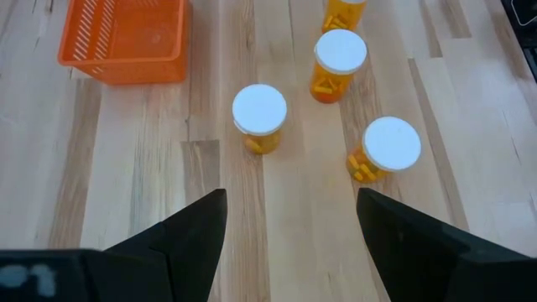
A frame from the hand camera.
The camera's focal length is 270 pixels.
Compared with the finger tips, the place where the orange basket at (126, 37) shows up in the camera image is higher.
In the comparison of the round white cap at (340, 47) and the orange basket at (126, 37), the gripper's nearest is the round white cap.
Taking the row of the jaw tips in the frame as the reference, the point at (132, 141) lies above it.
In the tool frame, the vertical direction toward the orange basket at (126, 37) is up.
